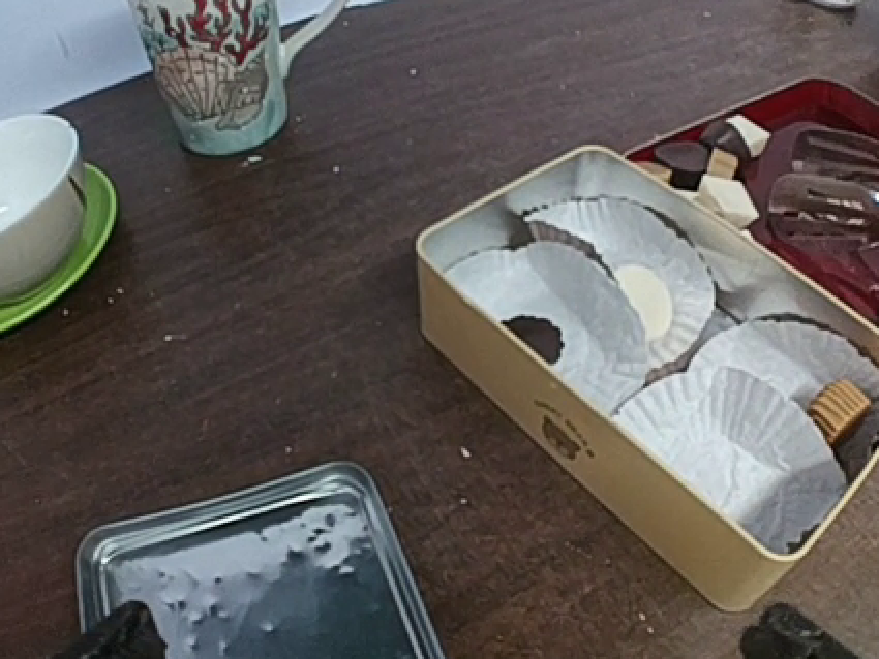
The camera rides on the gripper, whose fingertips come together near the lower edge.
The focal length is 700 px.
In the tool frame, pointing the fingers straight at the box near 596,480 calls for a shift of 52 millimeters to the right and 78 millimeters down.
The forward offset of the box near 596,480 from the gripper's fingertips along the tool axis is 136 millimeters.
